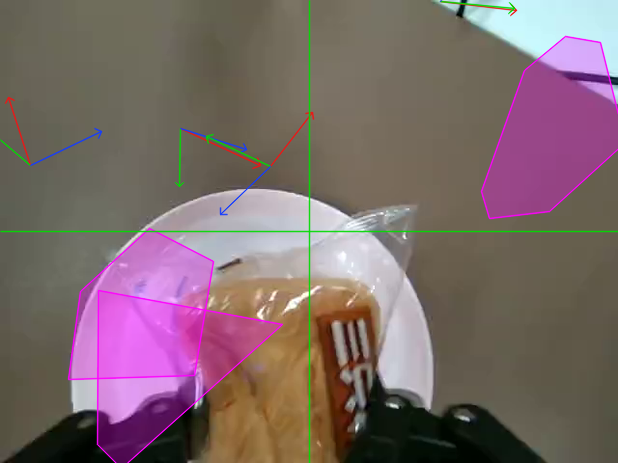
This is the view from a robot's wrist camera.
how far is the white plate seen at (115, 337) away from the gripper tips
~4.3 inches
